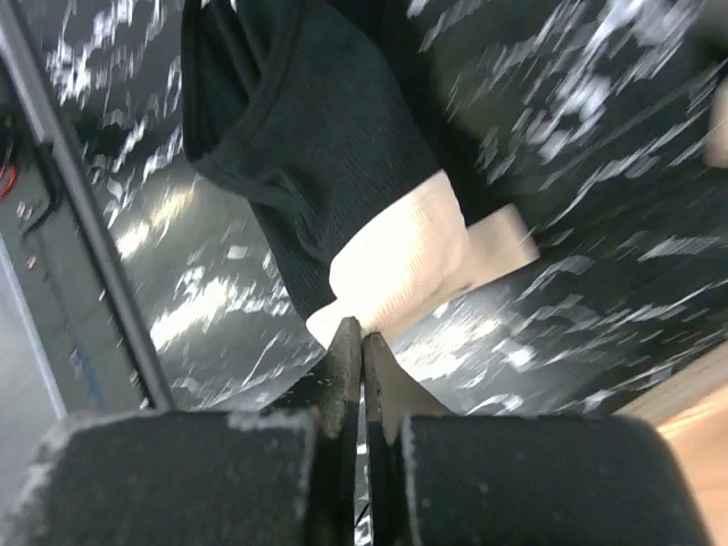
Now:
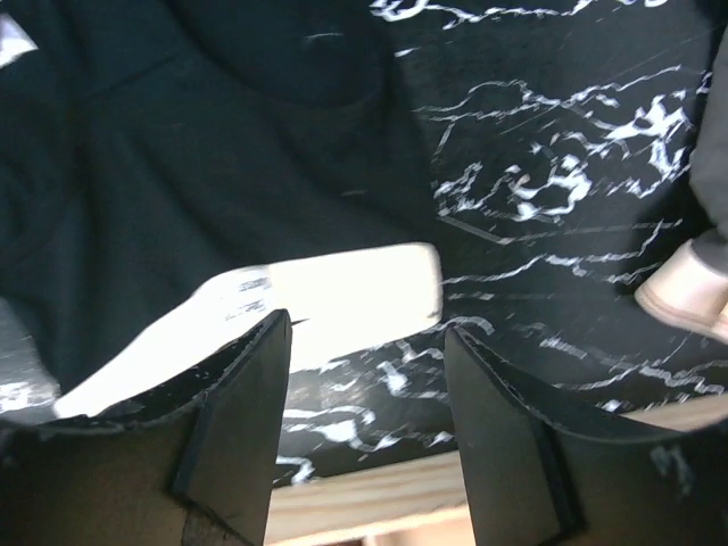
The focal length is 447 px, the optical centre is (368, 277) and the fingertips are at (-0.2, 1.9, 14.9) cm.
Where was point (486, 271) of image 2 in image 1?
[547, 216]
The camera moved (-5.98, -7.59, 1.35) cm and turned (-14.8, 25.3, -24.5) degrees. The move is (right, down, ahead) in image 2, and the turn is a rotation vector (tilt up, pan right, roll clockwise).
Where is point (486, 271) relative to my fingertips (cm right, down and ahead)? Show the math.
In image 1: (547, 216)
Lens distortion: small
Corrected for the turn = (547, 216) rotated by (14.8, -25.3, 24.5) degrees = (382, 142)
Shift in y = 142 − 271 = -129 px
Pixels from centre = 142 − 277 = -135 px
Depth = (focal length × move down − pixels from centre × move ahead) / shift = (447 × (-7.59) − (-135) × 1.35) / (-129) = (-3392.73 − (-182.25)) / (-129) = -3210.48 / (-129) = 24.9 cm
Right of the camera = (x − centre x) × depth / focal length = (486 − 368) × 24.9 / 447 = 6.6 cm
Down from the camera = (y − centre y) × depth / focal length = (271 − 277) × 24.9 / 447 = -0.3 cm
Offset = (right, down, depth) − fingertips = (6.6, -0.3, 24.9) − (-0.2, 1.9, 14.9) = (6.8, -2.2, 10.0) cm
Is that point where the fingertips would close? no
